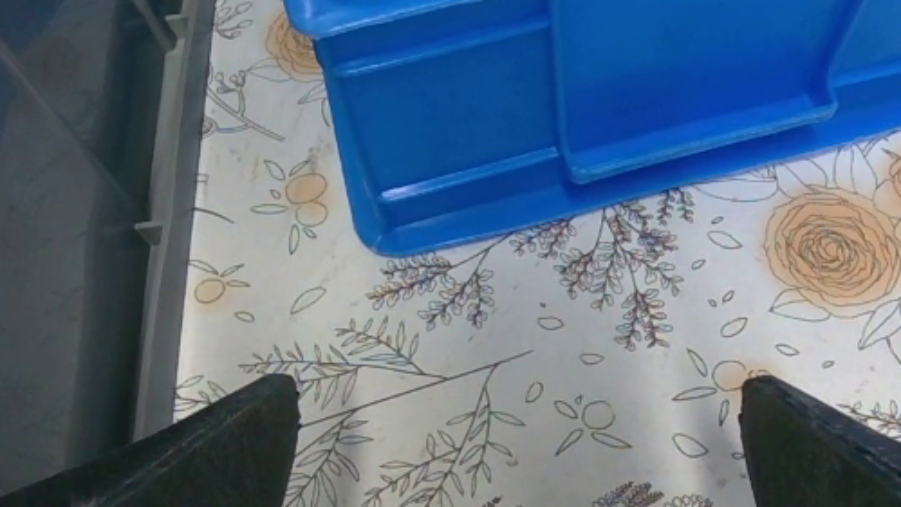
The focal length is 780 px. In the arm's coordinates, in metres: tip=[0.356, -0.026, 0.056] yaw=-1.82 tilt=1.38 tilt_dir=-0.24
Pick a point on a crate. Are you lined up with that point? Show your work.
Crate: pixel (605, 27)
Where the gripper would land if lowered vertically: (528, 474)
Offset right in the picture ≈ 0.021 m
Offset up in the picture ≈ 0.087 m
Picture right, in the arm's axes = (cos(yaw), sin(yaw)) = (cos(-1.82), sin(-1.82)) = (-0.247, -0.969)
Picture up, in the arm's axes = (-sin(yaw), cos(yaw)) = (0.969, -0.247)
Move = offset right × picture right + offset up × picture up = 0.021 × (-0.247, -0.969) + 0.087 × (0.969, -0.247) = (0.079, -0.042) m
Goal = tip + move = (0.356, -0.026) + (0.079, -0.042) = (0.435, -0.068) m
Length of the move = √(0.079² + (-0.042)²) = 0.089 m
Lined up (within 0.02 m)? 0.089 ≥ 0.02, so no
